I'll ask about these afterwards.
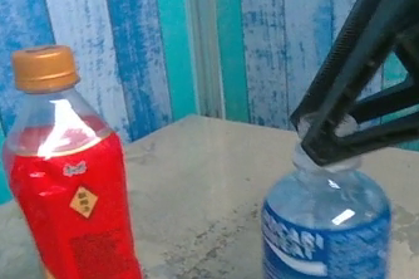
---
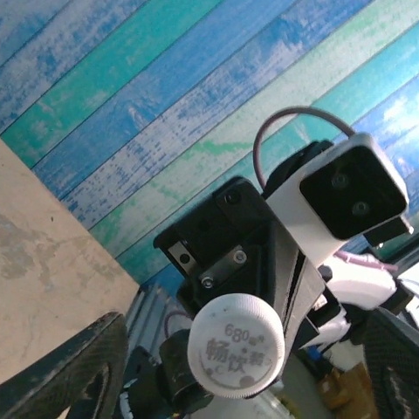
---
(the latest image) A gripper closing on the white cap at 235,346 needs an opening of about 0.029 m.
